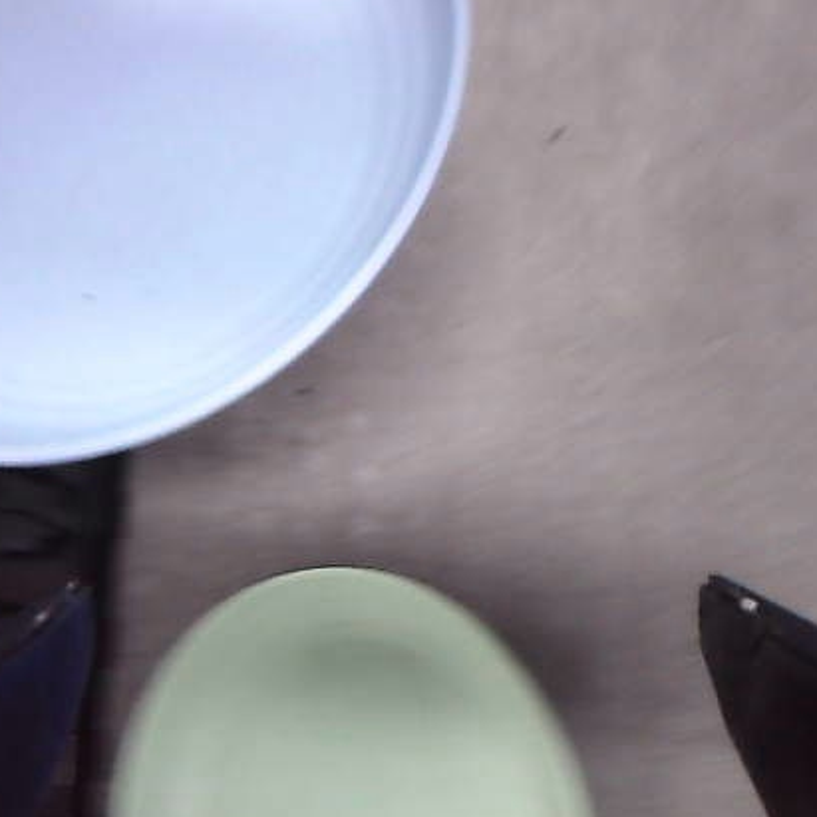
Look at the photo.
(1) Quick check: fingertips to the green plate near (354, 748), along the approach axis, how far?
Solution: 7.2 in.
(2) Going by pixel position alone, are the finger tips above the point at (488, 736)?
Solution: Yes.
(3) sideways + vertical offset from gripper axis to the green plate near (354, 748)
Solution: 0.7 in to the left and 7.0 in down.
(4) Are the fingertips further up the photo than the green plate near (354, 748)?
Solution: Yes.
